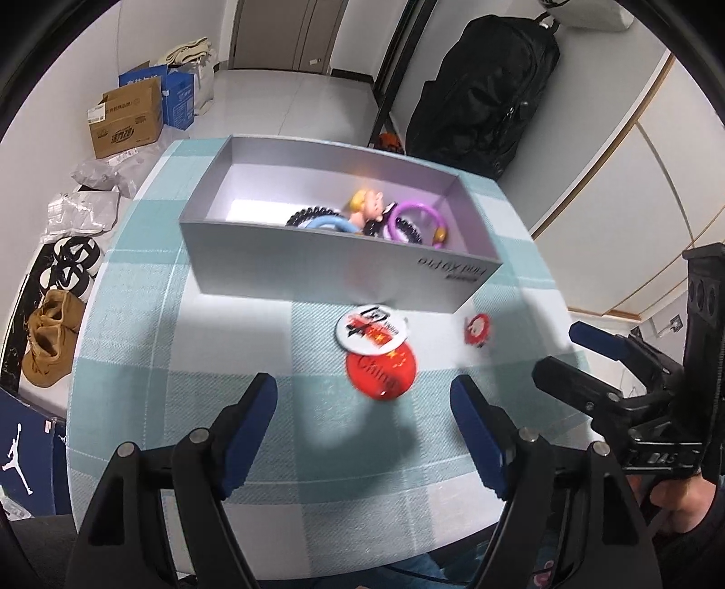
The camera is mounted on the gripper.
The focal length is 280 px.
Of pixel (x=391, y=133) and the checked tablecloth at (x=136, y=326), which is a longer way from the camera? pixel (x=391, y=133)
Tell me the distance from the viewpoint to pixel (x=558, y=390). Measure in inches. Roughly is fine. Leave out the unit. 4
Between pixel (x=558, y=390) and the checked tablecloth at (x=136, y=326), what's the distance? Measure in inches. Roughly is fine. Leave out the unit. 9
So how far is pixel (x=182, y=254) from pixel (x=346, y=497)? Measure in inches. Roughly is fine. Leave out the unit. 7
